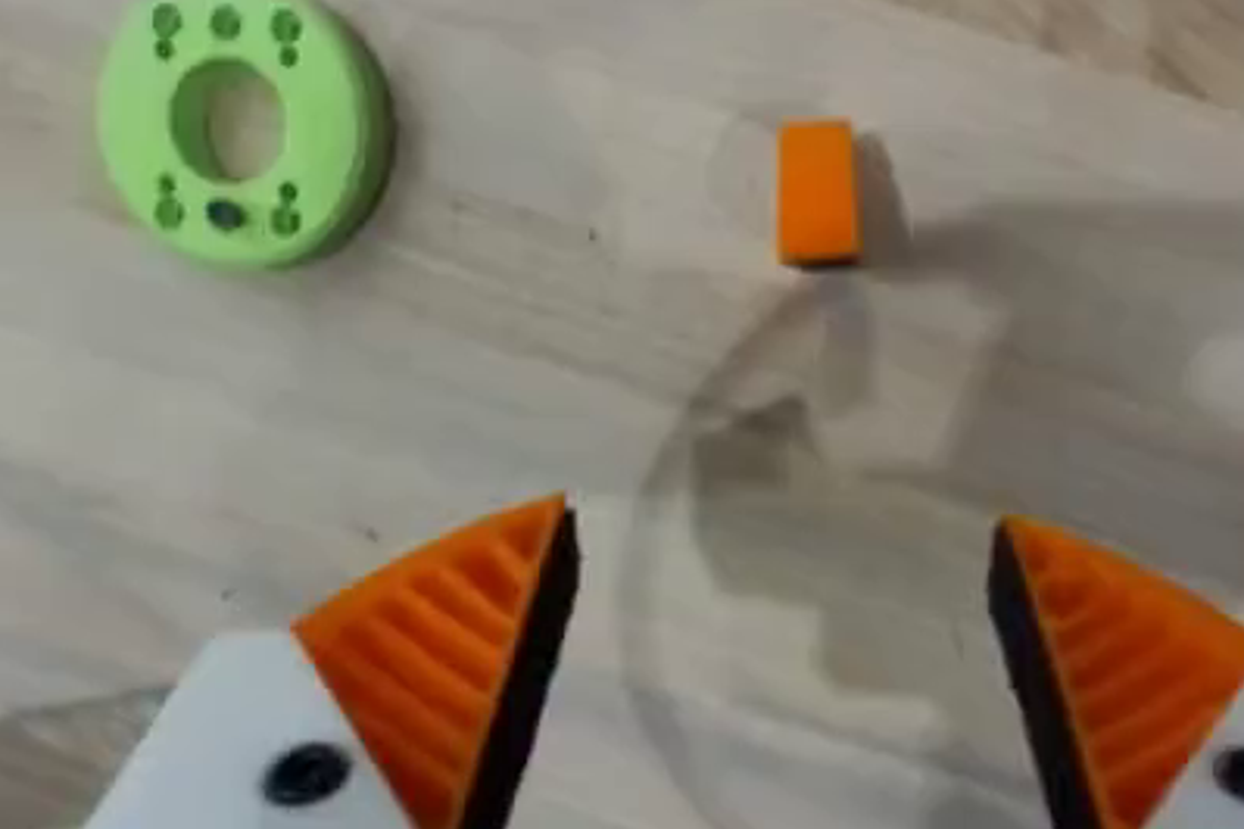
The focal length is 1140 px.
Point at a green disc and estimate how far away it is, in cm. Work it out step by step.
Position in the image: (210, 29)
Opposite edges: (98, 123), (391, 123)
Size in the image = 391 - 98 = 293 px
Physical size ≈ 9.2 cm
Depth = focal length * physical size / size in the image = 1140 * 9.2 / 293 = 35.8 cm
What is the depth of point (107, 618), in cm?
40.3
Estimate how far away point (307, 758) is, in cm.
14.6
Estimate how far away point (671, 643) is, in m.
0.384
